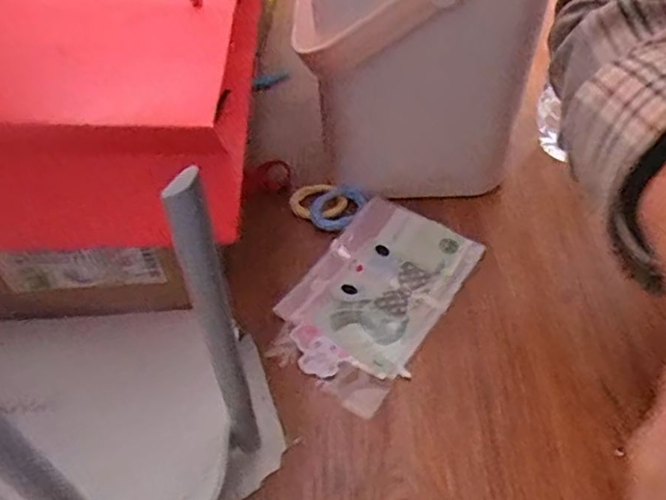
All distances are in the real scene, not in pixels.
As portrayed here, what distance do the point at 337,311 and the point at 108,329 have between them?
0.144 m

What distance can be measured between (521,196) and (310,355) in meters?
0.208

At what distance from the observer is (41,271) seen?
0.349 m

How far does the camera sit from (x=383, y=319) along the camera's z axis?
15.45 inches

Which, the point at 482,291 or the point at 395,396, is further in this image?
the point at 482,291

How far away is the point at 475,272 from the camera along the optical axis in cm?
41.7

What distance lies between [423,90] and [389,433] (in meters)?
0.224

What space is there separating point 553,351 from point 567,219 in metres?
0.112

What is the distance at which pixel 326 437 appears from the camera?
13.49 inches

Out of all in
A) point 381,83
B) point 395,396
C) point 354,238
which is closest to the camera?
point 395,396

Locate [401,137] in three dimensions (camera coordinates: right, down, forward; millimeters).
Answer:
(51, -83, 437)

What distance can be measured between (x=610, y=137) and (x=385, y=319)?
0.210 metres

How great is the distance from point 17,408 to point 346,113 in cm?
27.3

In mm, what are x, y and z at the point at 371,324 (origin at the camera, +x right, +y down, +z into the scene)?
(25, 49, 390)

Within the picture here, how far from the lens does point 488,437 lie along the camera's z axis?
339 millimetres

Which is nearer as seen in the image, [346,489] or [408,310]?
[346,489]

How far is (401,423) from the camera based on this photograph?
13.65 inches

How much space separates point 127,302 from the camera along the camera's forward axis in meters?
0.382

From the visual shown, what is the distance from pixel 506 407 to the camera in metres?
0.350

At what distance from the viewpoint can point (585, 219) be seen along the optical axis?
1.414 ft

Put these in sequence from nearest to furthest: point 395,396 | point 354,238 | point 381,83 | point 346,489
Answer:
point 346,489 → point 395,396 → point 381,83 → point 354,238

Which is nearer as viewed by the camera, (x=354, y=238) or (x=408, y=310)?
(x=408, y=310)

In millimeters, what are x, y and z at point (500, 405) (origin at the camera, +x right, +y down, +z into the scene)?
(101, 93, 352)
